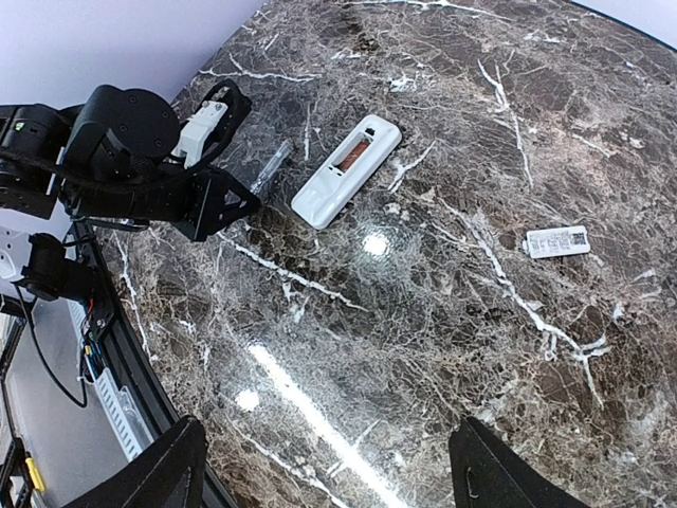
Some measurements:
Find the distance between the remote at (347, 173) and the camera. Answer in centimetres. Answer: About 34.6 centimetres
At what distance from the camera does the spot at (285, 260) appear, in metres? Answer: About 0.372 metres
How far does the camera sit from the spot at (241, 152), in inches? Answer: About 17.8 inches
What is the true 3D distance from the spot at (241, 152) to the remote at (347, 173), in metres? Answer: About 0.178 metres
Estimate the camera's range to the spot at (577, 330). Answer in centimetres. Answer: About 23.7 centimetres
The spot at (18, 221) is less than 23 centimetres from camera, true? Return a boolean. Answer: False
